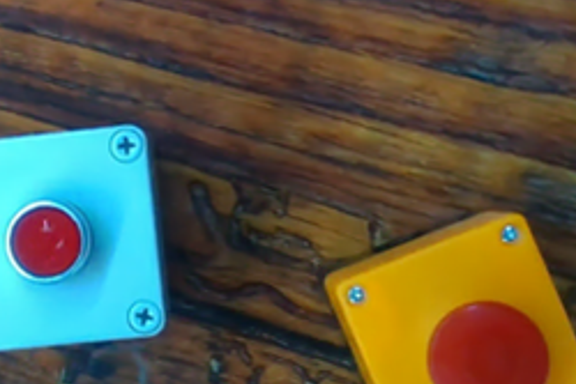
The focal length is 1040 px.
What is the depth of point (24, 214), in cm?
34.7
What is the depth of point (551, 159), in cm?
43.3
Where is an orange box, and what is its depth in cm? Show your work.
Location: (445, 304)
Edge pixels: (370, 383), (562, 305)
Size in the image = sqrt((562 - 370)**2 + (383 - 305)**2) = 207 px
Physical size ~ 7.3 cm
Depth = focal length * physical size / size in the image = 1040 * 7.3 / 207 = 36.7 cm
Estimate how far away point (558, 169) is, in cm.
43.3
